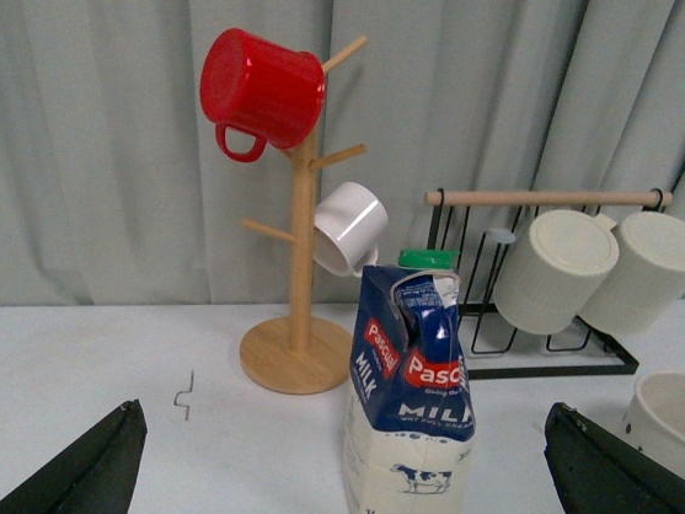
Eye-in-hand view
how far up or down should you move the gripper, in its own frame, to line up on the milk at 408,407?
Shift 117 millimetres down.
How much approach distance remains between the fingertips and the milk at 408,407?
Still 128 millimetres.
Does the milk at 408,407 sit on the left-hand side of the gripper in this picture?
No.
